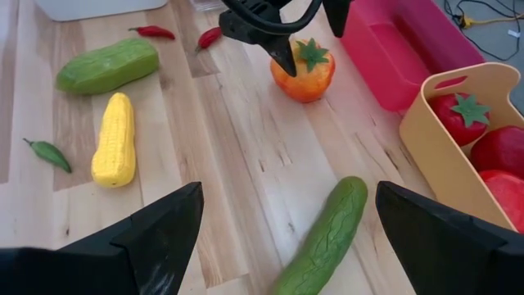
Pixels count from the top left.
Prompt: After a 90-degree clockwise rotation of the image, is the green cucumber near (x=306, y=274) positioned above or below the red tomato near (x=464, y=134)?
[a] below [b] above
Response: b

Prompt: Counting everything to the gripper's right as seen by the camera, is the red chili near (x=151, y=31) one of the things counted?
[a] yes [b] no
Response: b

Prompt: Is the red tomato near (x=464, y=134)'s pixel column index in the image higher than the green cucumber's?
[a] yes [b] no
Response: a

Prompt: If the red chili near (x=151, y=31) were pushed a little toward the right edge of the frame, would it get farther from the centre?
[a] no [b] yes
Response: a

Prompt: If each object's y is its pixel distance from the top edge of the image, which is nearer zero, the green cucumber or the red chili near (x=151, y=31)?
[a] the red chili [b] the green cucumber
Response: a

